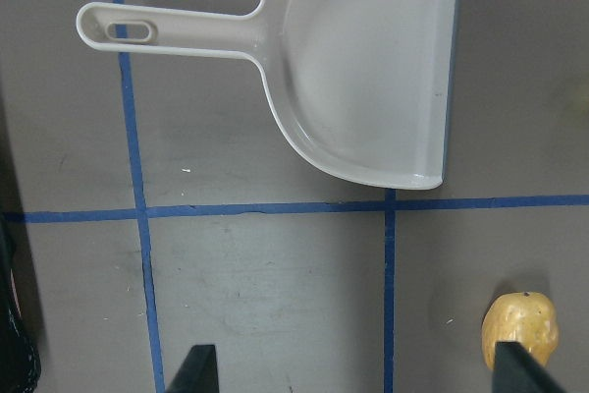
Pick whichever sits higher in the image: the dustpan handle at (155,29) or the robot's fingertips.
The dustpan handle at (155,29) is higher in the image.
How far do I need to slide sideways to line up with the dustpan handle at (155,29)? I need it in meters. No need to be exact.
0.14 m left.
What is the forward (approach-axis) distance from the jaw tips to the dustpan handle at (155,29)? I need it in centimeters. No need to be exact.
Around 21 cm forward.
